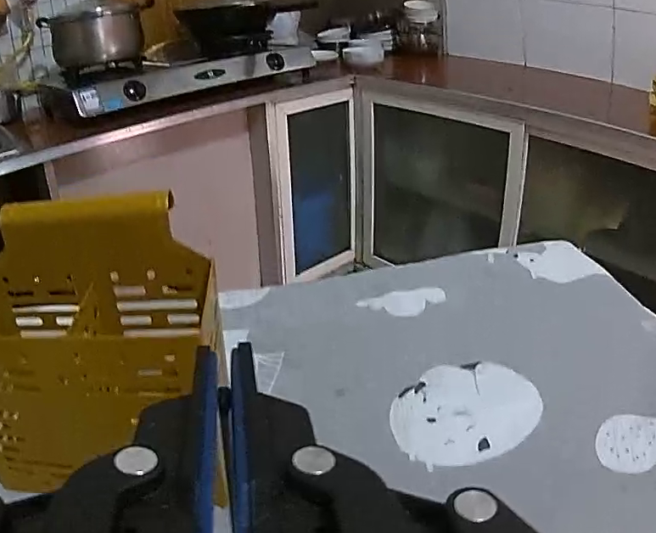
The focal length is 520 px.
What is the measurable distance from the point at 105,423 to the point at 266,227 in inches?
50.48

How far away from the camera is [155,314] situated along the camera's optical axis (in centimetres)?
30.5

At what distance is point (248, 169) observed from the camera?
141.2cm

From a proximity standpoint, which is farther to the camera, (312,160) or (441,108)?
(312,160)

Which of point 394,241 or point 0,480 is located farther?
point 394,241

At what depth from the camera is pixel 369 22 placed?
1916 millimetres

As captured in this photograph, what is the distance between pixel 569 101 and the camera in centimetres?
118.7

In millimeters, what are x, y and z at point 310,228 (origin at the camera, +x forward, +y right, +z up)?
(1601, -54, 115)

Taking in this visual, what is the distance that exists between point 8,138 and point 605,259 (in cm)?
147.2

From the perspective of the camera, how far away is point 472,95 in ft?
4.022

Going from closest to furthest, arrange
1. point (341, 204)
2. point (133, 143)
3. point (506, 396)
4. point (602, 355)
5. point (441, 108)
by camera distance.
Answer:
1. point (506, 396)
2. point (602, 355)
3. point (133, 143)
4. point (441, 108)
5. point (341, 204)

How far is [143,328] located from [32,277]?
0.077 meters

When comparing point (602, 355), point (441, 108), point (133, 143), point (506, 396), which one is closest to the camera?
point (506, 396)

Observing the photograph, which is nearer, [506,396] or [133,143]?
[506,396]

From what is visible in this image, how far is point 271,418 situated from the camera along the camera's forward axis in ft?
0.317

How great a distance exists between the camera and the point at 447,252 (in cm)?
153.1

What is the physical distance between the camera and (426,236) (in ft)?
5.184

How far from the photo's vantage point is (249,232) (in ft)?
4.949

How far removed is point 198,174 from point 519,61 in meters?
1.186

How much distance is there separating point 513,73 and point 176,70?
1.027m

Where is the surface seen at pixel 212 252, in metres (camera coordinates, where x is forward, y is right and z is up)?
(1.430, -0.320, 0.038)

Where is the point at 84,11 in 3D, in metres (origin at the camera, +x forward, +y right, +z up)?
(1.052, -0.568, 0.618)
